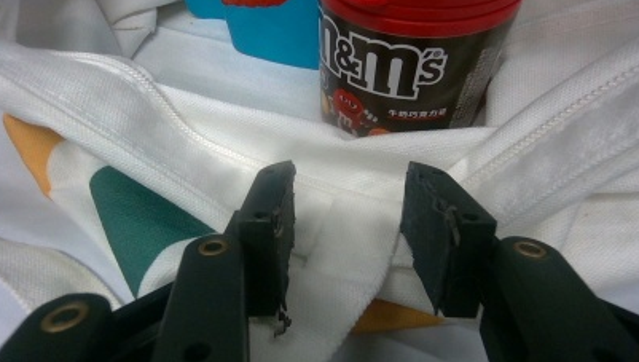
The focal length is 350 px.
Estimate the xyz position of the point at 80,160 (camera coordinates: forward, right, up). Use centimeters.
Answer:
(13.1, -9.2, 0.8)

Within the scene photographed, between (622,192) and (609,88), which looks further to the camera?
(622,192)

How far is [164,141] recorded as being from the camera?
0.117m

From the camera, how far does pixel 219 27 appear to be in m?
0.207

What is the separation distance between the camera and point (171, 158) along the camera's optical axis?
0.379 feet

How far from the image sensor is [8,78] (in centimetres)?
10.1

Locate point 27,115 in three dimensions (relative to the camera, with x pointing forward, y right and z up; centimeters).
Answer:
(10.7, -9.2, 2.1)

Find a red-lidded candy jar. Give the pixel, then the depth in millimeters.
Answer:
[411,53], 97 millimeters

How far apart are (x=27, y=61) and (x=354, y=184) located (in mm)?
110

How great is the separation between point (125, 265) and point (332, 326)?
0.198 ft

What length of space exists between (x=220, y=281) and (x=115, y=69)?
0.093 m

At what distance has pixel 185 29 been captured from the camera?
0.677ft

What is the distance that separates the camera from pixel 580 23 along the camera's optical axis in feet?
0.384

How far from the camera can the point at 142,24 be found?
198 mm

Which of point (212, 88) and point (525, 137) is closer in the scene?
point (525, 137)

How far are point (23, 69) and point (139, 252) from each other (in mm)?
68

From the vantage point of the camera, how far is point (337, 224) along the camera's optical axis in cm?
10.8

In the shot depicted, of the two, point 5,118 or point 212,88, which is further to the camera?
point 212,88
